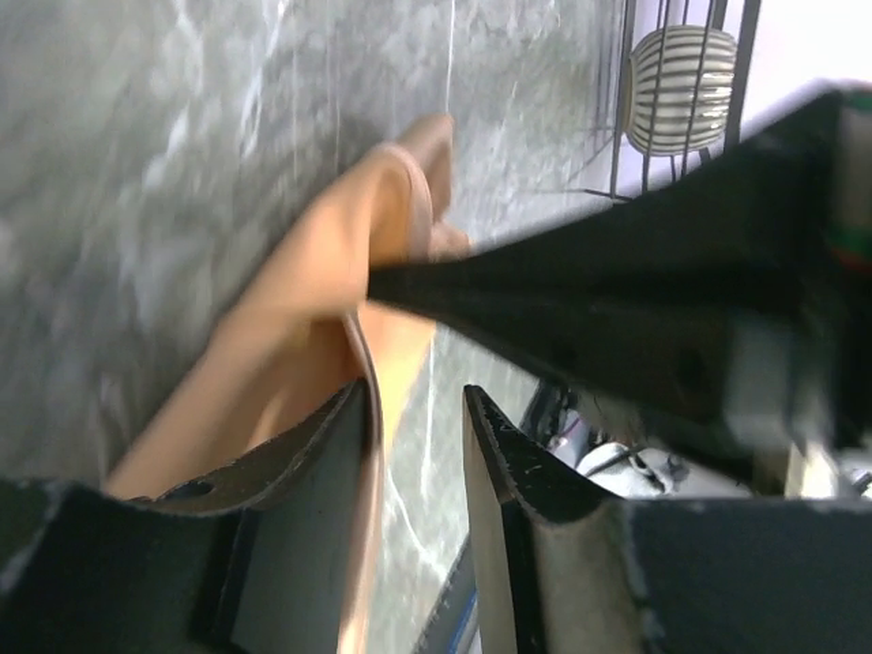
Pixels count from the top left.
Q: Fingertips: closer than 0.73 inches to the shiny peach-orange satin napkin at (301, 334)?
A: No.
